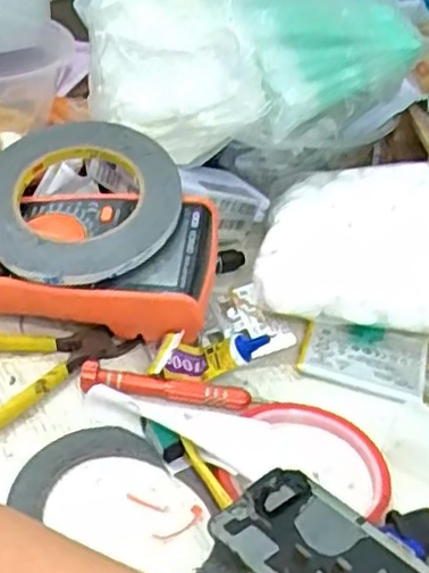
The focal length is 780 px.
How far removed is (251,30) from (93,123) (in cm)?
12.2

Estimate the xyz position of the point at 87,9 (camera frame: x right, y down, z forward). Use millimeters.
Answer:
(-95, -208, 586)

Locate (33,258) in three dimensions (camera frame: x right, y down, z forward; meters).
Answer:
(-0.107, -0.016, 0.453)

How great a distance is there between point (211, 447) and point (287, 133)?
9.34 inches

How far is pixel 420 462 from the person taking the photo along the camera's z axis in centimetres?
43.2

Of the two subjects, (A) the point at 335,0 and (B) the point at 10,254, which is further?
(A) the point at 335,0

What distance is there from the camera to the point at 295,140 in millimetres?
550

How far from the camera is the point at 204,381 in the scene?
44.9cm

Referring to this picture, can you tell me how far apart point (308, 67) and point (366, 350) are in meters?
0.198

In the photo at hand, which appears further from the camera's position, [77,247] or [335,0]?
[335,0]

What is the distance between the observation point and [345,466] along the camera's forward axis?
0.424 meters

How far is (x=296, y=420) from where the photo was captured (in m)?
0.441

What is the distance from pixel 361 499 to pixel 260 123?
0.264 meters

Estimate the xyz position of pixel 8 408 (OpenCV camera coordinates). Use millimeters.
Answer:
(-114, 67, 421)

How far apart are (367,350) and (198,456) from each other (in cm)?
14.9

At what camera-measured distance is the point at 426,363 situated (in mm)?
495

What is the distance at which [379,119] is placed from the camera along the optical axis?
586 millimetres

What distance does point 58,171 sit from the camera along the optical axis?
56.5 cm

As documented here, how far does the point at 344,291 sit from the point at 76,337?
0.169 metres

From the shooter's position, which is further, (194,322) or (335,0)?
(335,0)

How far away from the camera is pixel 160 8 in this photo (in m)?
0.560
